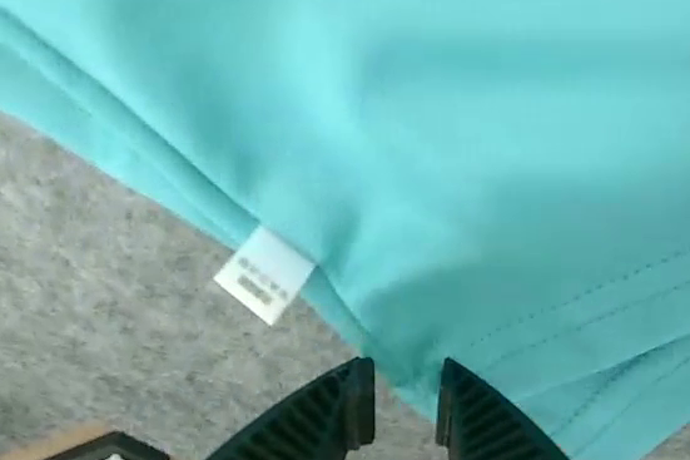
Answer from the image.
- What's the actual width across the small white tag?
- 1.6 cm
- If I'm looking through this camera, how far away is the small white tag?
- 12.5 cm
